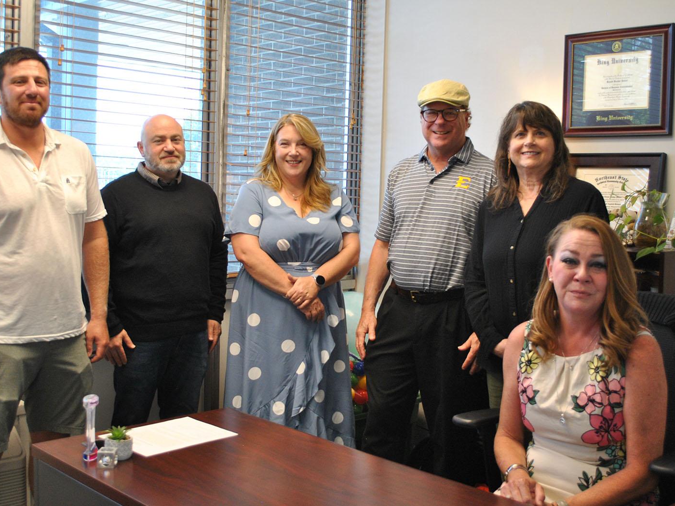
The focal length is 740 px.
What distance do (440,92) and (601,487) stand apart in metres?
1.49

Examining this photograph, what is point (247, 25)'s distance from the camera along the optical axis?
376 centimetres

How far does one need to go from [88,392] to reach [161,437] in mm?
746

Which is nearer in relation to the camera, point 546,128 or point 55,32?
point 546,128

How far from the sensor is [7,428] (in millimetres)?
2299

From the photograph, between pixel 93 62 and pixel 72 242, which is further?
pixel 93 62

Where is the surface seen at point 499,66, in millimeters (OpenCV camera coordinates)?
(809, -931, 3690)

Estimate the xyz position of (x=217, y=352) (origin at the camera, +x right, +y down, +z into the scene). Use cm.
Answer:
(-58, 48, 360)

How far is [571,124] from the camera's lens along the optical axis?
336 centimetres

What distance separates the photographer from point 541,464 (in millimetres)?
1817

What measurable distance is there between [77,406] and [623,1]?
2.74 m

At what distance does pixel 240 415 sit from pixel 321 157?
1.17 m

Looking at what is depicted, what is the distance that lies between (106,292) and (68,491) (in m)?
1.03

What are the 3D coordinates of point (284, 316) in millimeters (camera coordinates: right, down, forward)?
(-198, 235, 2750)

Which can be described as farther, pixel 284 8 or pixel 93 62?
pixel 284 8

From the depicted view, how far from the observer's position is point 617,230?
2972 millimetres

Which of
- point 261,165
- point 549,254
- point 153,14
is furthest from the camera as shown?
point 153,14

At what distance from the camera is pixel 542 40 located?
3.50 m

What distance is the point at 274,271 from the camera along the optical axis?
270 cm

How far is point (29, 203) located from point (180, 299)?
26.0 inches

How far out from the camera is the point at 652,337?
175 cm

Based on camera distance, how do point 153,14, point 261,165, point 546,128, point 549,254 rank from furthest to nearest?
1. point 153,14
2. point 261,165
3. point 546,128
4. point 549,254

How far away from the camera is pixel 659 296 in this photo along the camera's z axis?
2.00m
